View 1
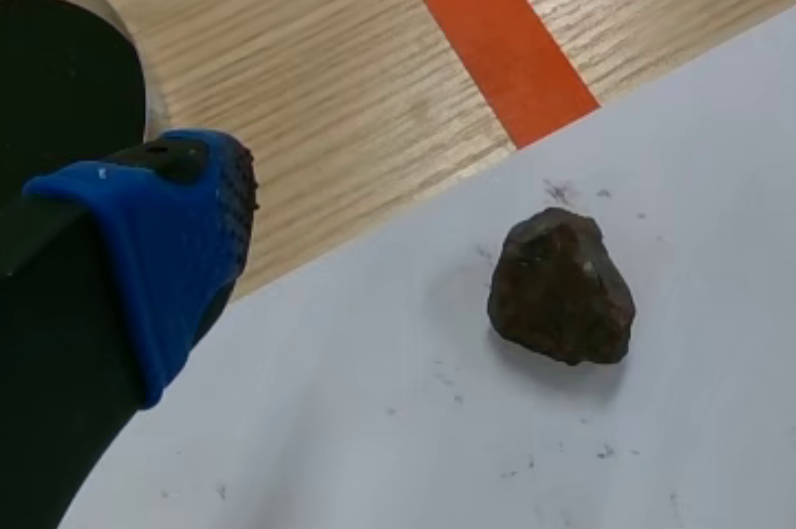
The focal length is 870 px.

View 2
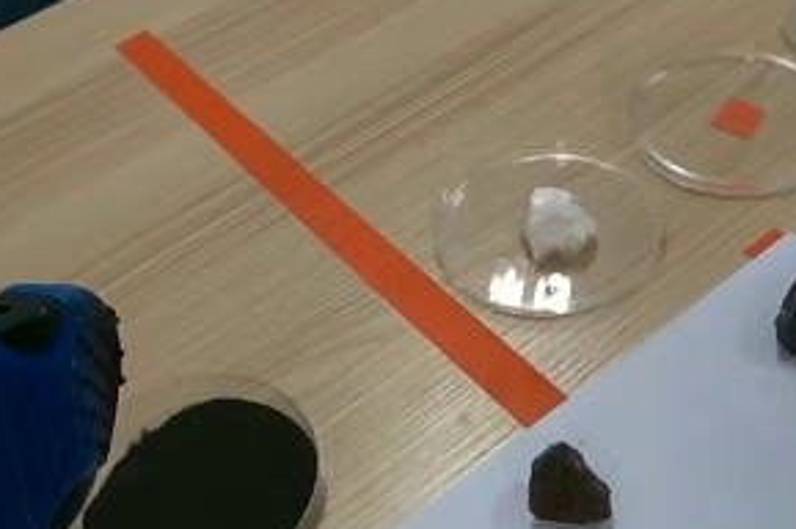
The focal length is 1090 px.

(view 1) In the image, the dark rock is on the right.
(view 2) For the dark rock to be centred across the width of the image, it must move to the left.
